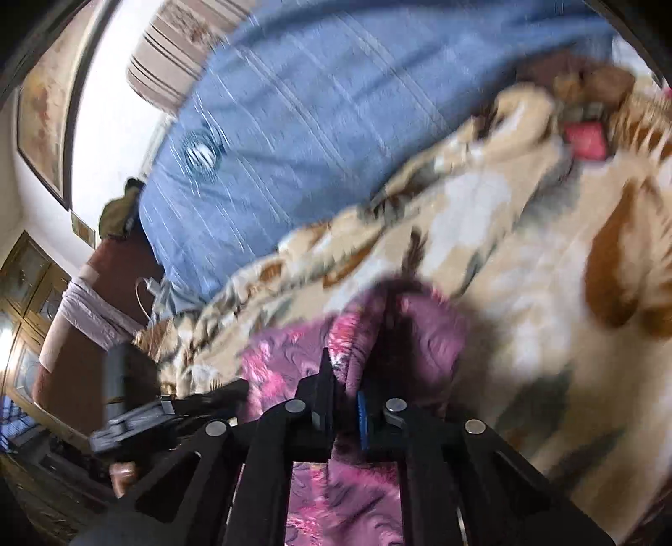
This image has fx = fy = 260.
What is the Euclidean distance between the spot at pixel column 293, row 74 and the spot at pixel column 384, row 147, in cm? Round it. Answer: 19 cm.
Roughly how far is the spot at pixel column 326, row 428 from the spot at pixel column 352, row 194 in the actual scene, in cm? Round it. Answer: 36 cm.
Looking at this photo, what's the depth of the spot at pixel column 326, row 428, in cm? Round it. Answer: 7 cm.
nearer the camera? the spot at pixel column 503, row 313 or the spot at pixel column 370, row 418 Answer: The spot at pixel column 370, row 418.
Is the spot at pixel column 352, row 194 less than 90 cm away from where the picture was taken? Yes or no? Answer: Yes.
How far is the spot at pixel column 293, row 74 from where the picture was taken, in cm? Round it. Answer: 30 cm.
